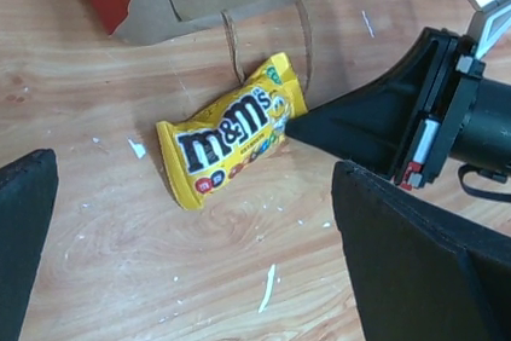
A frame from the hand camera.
### How far is the yellow candy pack located at (209, 146) displaced sideways from the gripper fingers?
0.8 centimeters to the right

